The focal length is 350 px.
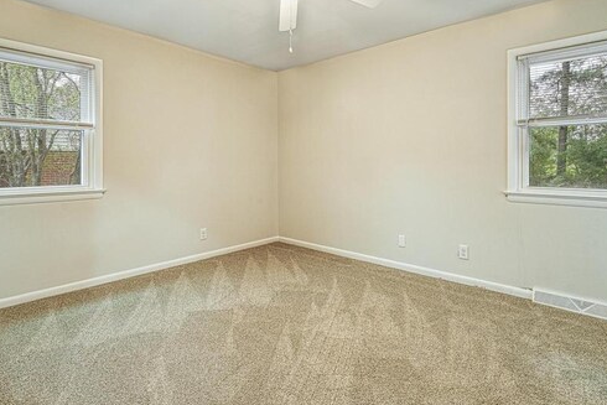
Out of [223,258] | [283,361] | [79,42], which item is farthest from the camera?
[223,258]

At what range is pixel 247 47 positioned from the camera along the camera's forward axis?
3.75 meters

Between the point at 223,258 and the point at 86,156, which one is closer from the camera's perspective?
the point at 86,156

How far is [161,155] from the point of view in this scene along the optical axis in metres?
3.68

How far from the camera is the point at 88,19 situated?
3.06 m

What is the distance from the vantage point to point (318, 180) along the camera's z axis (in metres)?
4.42

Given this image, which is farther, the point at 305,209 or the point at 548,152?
the point at 305,209

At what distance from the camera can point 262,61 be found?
4.27m

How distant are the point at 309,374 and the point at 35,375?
1470mm

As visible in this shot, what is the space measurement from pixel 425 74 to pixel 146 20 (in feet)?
8.63

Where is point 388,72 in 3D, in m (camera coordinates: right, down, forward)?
(0.90, -1.38, 3.63)

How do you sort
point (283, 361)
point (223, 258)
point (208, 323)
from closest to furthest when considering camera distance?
1. point (283, 361)
2. point (208, 323)
3. point (223, 258)

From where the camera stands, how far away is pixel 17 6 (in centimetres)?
272

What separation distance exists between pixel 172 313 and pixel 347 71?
3.10 meters

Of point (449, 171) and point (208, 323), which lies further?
point (449, 171)

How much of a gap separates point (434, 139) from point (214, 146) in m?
2.48

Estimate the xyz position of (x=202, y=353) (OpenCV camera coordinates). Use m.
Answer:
(-0.61, 0.91, 2.12)

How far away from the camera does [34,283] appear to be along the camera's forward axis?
115 inches

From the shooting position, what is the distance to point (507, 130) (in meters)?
2.93

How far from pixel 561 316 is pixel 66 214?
4086 millimetres

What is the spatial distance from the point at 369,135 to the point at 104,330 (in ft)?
9.91

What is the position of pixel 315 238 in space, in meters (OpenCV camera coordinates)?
(0.16, 0.46, 4.52)

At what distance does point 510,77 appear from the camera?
2.88 metres
